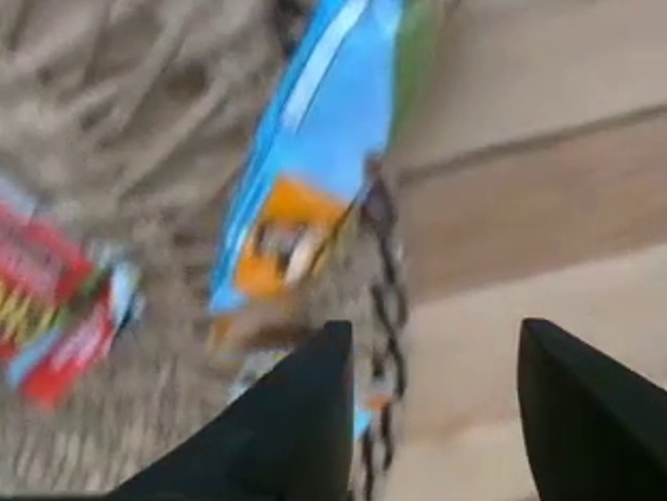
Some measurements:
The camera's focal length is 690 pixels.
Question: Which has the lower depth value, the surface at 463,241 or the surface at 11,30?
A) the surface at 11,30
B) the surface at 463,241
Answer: A

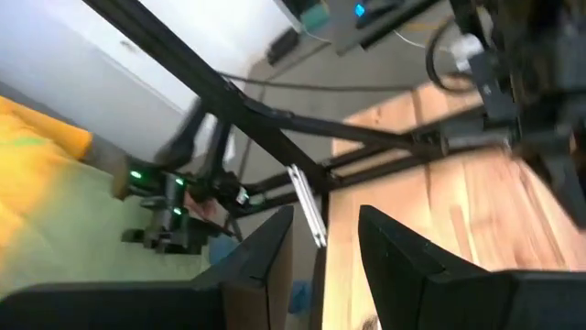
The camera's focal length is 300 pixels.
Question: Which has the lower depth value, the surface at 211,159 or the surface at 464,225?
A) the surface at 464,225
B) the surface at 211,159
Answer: A

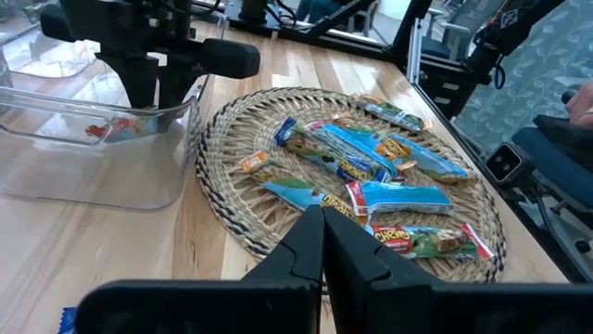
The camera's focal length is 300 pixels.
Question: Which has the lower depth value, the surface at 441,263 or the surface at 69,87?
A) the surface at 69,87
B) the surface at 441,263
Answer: B

